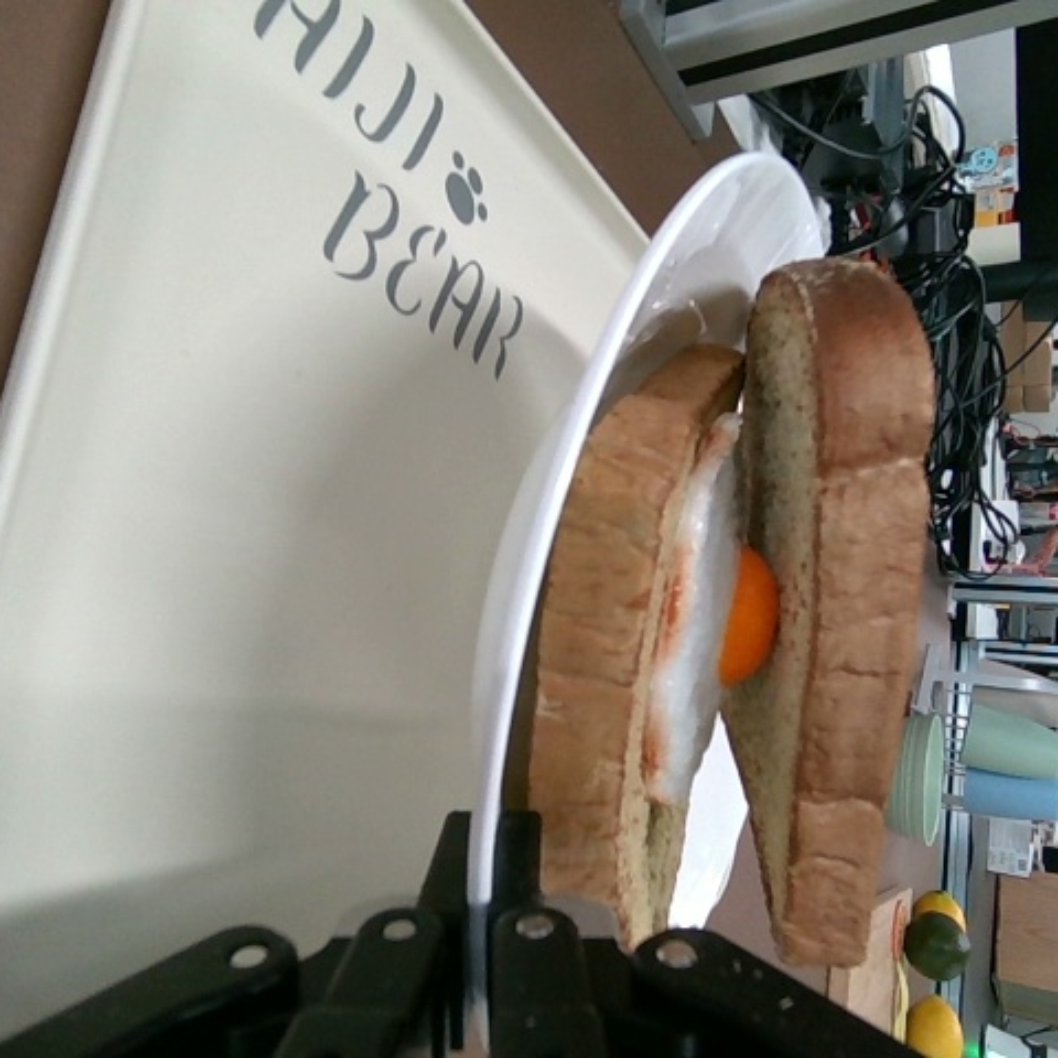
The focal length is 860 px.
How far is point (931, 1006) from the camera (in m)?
1.011
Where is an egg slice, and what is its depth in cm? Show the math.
Location: (684, 693)
Endpoints: (670, 802), (721, 417)
Size in the image = √((721 − 670)² + (802 − 417)²) = 388 px
Real size ≈ 8.0 cm
Distance = focal length × real size ÷ size in the image = 860 × 8.0 ÷ 388 = 17.7 cm
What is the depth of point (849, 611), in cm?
15.5
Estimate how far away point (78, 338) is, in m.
0.150
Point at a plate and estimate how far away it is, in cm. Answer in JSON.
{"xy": [743, 221], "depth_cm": 18.4}
